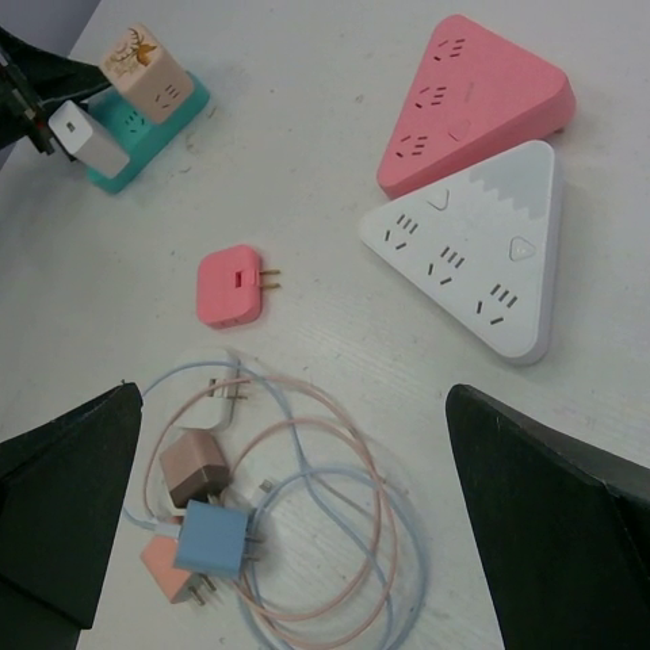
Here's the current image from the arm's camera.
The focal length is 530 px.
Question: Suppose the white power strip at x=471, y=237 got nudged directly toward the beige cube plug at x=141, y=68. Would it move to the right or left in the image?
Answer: left

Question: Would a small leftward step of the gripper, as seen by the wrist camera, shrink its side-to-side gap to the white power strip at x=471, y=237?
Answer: no

